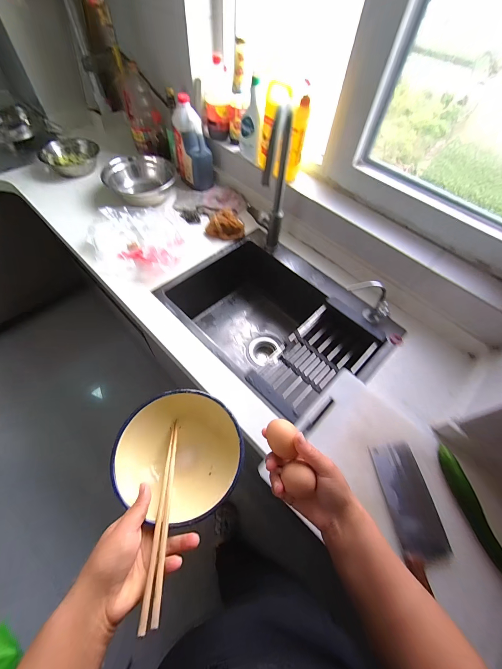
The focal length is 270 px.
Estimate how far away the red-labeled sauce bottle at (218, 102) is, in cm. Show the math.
Endpoints: (217, 52), (217, 140)
True size ~ 30.3 cm
Size in the image = 140 - 52 = 88 px
Distance = focal length * true size / size in the image = 270 * 30.3 / 88 = 93.0 cm
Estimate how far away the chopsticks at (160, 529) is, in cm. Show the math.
Endpoints: (176, 421), (142, 637)
True size ~ 28.3 cm
Size in the image = sqrt((176 - 142)**2 + (637 - 421)**2) = 219 px
Distance = focal length * true size / size in the image = 270 * 28.3 / 219 = 34.9 cm
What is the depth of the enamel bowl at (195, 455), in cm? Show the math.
Endpoints: (177, 390), (176, 528)
True size ~ 20.5 cm
Size in the image = sqrt((177 - 176)**2 + (528 - 390)**2) = 138 px
Distance = focal length * true size / size in the image = 270 * 20.5 / 138 = 40.1 cm
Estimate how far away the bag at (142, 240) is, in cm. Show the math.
Endpoints: (86, 242), (185, 242)
True size ~ 30.2 cm
Size in the image = 185 - 86 = 99 px
Distance = focal length * true size / size in the image = 270 * 30.2 / 99 = 82.4 cm
